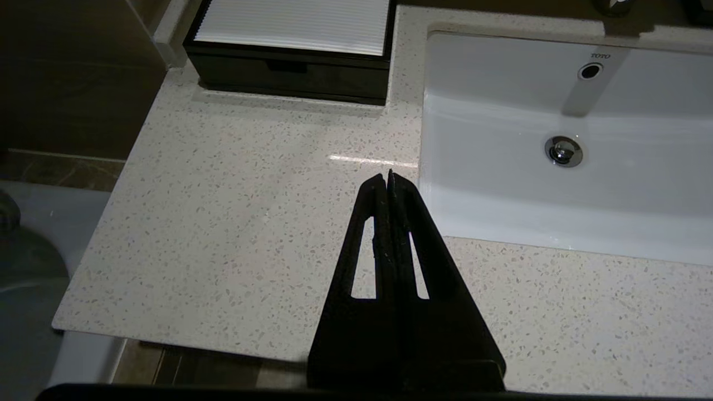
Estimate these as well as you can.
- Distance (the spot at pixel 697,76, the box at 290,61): 55.6 centimetres
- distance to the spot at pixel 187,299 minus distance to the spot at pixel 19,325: -23.4 centimetres
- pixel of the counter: 234,222
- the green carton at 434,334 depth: green carton not found
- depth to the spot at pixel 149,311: 33.0 centimetres
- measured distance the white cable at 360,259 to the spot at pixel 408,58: not in view
